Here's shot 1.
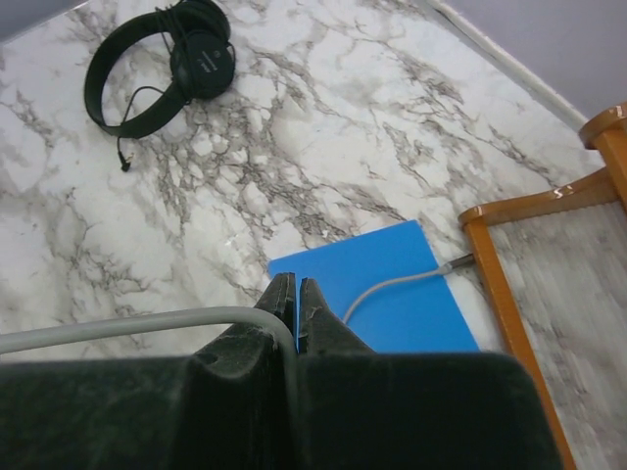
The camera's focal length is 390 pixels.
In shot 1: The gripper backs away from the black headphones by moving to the right.
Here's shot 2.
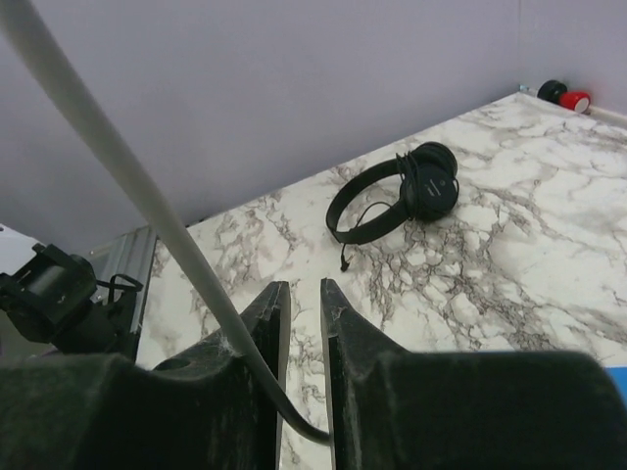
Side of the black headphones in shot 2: right.
